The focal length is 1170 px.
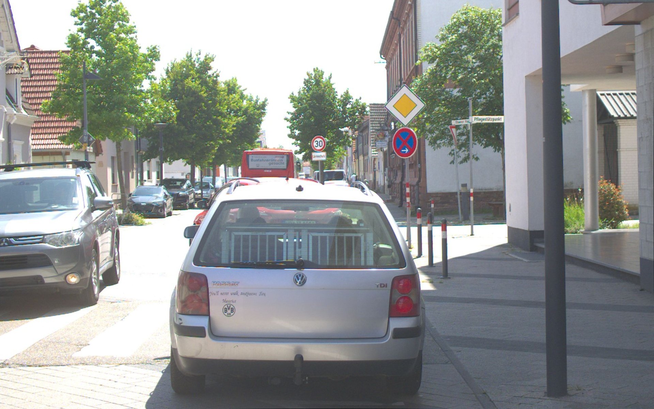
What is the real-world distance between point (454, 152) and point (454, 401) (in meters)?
37.1

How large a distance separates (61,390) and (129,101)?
36.3m

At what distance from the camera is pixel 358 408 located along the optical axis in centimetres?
748

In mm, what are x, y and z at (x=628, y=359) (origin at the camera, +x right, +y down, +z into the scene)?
(2415, 1251, 9268)

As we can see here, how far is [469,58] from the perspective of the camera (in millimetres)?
37502

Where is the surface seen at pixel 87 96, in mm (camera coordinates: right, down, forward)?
(-9289, -4045, 45751)

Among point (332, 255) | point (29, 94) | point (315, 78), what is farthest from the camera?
point (315, 78)

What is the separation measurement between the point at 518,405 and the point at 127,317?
20.6 feet

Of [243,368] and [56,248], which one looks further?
[56,248]

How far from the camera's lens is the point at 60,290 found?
44.5ft

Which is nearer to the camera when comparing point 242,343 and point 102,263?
point 242,343

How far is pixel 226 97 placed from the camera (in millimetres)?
69283

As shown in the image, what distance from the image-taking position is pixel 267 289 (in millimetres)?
7141

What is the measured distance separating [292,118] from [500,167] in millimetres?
8270

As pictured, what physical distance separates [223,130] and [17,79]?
85.6 feet

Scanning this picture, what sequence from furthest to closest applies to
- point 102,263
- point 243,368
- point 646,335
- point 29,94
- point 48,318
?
point 29,94, point 102,263, point 48,318, point 646,335, point 243,368

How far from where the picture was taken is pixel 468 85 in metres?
39.2

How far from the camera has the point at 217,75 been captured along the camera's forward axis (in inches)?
2720

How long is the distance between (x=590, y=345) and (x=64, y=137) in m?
43.8

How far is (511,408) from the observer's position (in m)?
7.65

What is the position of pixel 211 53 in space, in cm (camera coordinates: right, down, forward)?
(-670, -859, 6889)

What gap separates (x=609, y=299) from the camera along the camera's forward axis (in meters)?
13.3

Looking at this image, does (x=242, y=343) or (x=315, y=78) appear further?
(x=315, y=78)
